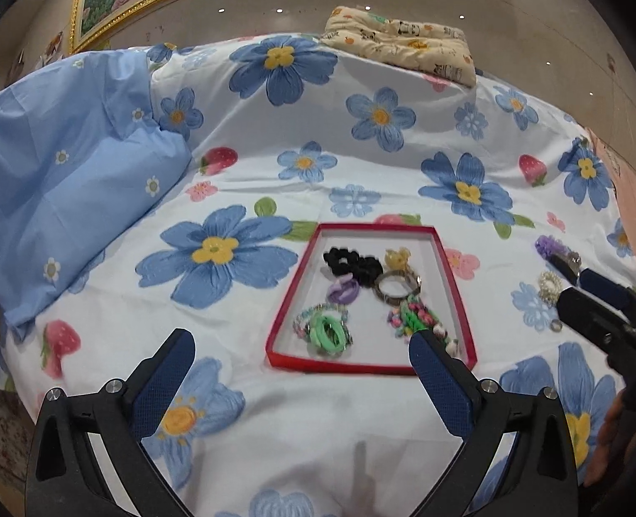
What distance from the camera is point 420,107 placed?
0.54 m

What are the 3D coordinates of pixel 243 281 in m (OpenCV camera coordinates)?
(-0.103, 0.033, 0.348)

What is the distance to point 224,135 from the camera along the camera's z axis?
23.64 inches

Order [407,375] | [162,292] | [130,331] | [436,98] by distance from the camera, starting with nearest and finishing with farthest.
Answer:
1. [407,375]
2. [130,331]
3. [162,292]
4. [436,98]

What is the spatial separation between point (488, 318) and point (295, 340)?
25.0 cm

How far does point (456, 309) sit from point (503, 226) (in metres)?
0.33

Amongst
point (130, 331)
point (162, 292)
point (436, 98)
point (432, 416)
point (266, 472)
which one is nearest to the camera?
point (266, 472)

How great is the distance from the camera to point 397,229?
436 millimetres

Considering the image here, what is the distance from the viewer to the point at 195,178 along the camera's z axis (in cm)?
60.5

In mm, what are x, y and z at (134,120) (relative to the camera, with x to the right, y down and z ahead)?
(-547, -422, 542)

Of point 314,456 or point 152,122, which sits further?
point 152,122

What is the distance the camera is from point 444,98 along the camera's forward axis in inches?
20.55

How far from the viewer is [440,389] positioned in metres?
0.08

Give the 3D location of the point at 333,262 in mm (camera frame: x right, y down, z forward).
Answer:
(22, 5, 366)

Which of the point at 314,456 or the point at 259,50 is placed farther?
the point at 259,50

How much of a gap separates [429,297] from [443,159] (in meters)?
0.45

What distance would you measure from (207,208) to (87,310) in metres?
0.33

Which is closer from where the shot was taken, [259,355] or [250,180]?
[259,355]

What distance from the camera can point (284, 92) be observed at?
0.53 meters

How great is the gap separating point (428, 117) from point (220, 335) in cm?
67.0

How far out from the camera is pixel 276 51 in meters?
0.49

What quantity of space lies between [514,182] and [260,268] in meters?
0.72

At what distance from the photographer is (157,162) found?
0.51 meters
